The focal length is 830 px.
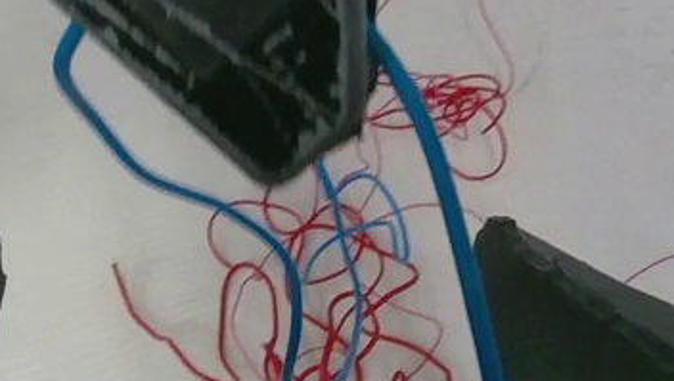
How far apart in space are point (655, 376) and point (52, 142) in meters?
0.41

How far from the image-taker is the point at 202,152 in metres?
0.45

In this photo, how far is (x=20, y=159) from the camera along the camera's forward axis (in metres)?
0.44

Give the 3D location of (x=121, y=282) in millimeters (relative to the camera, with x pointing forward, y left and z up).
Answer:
(422, 112, -47)

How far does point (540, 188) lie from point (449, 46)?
9.4cm

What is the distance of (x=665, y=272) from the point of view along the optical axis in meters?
0.44

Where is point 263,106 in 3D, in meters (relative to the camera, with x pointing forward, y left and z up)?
(0.077, 0.007, 0.008)

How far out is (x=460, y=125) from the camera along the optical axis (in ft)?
1.50

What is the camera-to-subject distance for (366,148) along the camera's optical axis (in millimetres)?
452

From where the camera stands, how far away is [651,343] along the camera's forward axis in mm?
95

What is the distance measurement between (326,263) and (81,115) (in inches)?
6.30

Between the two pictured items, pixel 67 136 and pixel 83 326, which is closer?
pixel 83 326

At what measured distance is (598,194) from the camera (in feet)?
1.47

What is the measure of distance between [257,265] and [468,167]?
12.3cm

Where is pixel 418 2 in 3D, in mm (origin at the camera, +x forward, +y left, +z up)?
(483, -46, 109)

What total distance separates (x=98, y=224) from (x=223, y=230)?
67mm

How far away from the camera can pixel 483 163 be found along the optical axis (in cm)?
45.2

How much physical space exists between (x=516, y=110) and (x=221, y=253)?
0.584ft

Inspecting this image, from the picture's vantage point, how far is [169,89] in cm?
7.7
